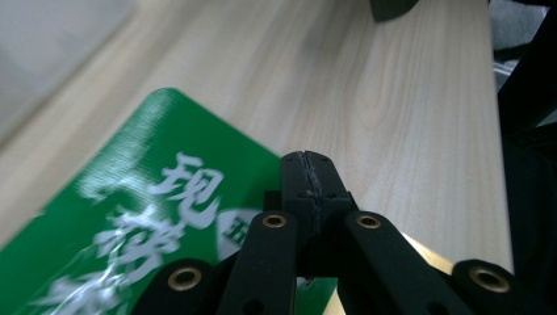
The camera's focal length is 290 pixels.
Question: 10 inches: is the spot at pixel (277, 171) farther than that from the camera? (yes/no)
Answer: no

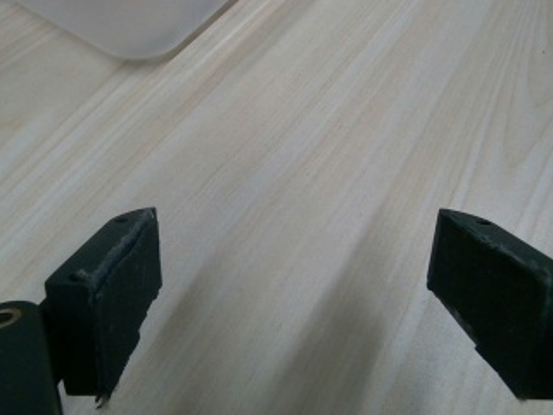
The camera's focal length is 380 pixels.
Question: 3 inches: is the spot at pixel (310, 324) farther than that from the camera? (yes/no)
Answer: yes

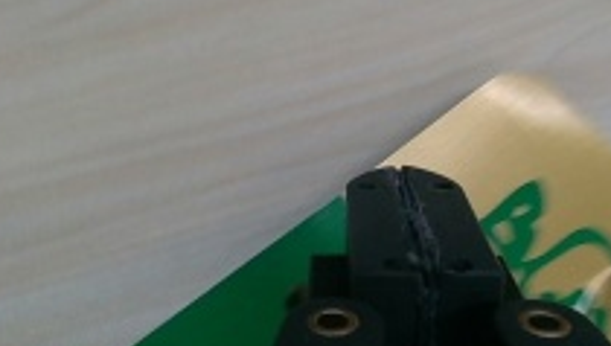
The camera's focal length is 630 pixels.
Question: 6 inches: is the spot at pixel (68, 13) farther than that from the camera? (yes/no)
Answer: yes

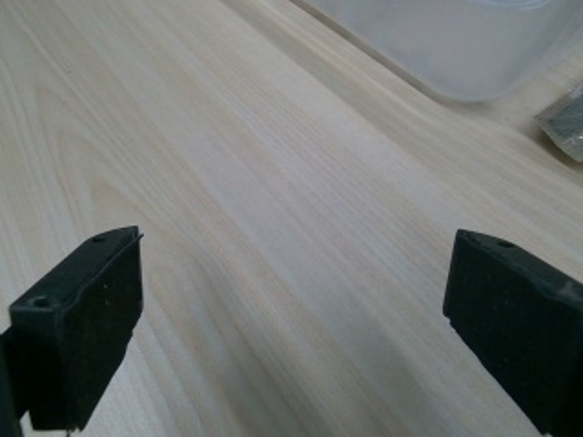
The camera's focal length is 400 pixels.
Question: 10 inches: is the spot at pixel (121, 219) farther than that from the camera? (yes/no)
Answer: no

